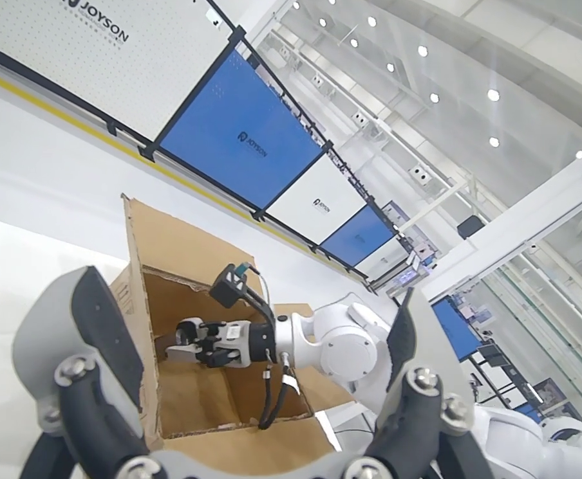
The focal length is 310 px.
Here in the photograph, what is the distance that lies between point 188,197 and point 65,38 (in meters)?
1.261

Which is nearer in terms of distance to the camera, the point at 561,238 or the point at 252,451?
the point at 252,451

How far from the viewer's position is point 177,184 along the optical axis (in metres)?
2.542

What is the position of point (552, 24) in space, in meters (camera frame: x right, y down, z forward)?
(3.610, -2.994, 4.524)

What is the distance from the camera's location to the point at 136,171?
216.6cm

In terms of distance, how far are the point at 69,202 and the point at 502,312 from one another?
23.575 feet

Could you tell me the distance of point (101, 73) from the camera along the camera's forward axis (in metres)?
1.934

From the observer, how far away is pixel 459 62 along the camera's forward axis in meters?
5.596

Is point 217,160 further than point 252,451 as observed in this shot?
Yes

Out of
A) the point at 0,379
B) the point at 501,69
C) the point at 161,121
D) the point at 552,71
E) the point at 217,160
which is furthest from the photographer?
the point at 501,69

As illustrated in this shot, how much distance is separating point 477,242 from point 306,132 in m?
4.191

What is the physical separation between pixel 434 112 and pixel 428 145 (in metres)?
0.642

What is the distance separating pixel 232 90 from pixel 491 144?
18.420ft

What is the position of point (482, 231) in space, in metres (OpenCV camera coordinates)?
(3.309, -0.133, 5.698)

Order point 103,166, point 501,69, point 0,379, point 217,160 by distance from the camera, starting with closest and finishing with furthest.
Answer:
point 0,379
point 103,166
point 217,160
point 501,69

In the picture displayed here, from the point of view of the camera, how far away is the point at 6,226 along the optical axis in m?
0.447

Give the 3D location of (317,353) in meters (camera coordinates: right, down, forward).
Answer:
(0.035, 0.149, 0.393)

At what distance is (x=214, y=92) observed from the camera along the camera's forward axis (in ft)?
7.855

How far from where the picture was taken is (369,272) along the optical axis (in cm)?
548.7

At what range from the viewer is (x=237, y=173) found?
3.046 metres

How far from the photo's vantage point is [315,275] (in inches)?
149.87

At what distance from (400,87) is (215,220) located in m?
5.602

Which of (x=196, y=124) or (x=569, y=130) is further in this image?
(x=569, y=130)
